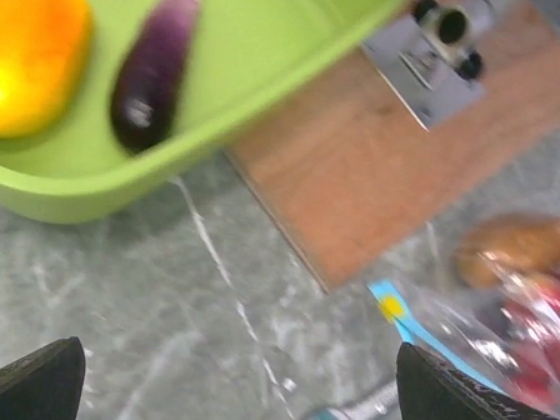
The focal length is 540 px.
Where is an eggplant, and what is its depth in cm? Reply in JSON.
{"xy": [146, 94], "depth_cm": 31.7}
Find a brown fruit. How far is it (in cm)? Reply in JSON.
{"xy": [521, 243], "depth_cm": 38.9}
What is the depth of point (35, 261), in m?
0.320
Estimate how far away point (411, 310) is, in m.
0.310
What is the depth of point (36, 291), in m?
0.314
